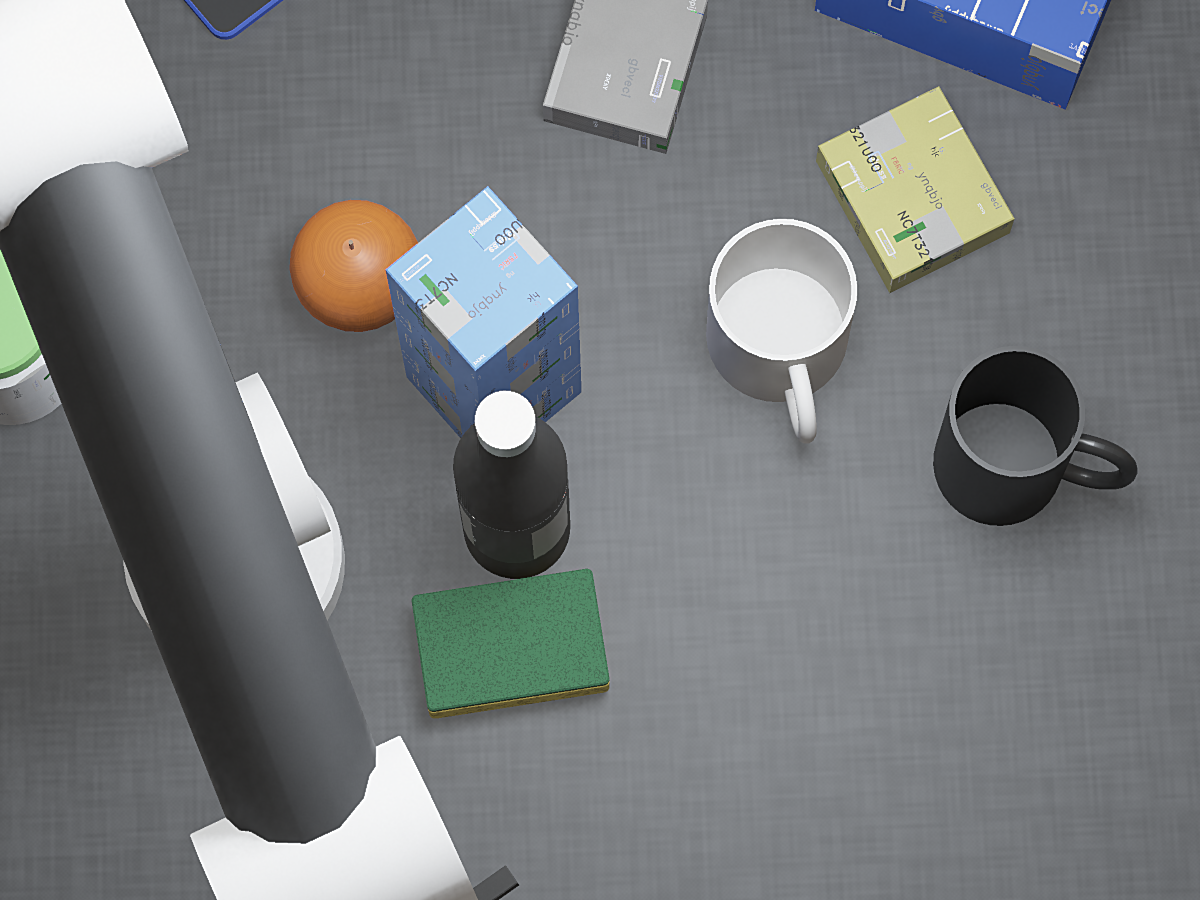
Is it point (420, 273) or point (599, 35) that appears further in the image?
point (599, 35)

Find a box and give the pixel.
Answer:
(914, 189)

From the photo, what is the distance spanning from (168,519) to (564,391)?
581 millimetres

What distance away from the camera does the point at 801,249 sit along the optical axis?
2.183m

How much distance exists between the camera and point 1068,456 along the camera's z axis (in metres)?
2.089

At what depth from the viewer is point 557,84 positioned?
222.7 centimetres

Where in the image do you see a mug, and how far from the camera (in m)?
(781, 314), 2.218 m

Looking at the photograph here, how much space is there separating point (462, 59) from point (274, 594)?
68.8 cm

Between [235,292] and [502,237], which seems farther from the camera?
[235,292]

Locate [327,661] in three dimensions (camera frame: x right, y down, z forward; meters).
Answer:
(-0.115, 0.089, 1.657)

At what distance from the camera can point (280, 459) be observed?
6.500ft

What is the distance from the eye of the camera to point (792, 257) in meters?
2.201

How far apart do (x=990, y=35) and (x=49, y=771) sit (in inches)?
26.12

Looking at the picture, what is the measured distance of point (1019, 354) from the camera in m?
2.105

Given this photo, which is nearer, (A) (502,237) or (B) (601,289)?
(A) (502,237)

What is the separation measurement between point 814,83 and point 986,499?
27.9 cm

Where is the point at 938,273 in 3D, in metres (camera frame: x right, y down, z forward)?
(0.192, -0.100, 2.228)

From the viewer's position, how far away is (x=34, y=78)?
1578 mm

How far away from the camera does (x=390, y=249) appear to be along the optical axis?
2167mm
